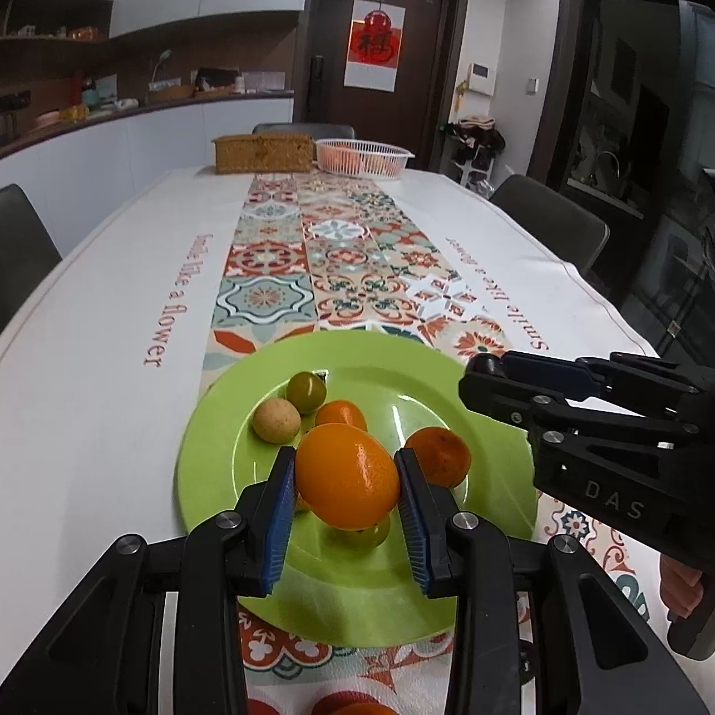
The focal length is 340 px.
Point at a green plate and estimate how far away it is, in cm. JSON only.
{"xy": [336, 595], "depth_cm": 13.7}
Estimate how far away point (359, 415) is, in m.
0.199
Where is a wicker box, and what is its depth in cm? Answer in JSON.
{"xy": [271, 151], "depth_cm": 70.1}
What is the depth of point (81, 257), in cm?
38.2
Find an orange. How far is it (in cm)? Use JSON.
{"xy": [345, 474], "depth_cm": 10.0}
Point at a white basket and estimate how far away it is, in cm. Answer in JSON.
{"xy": [357, 158], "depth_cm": 72.6}
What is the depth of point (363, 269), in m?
0.386
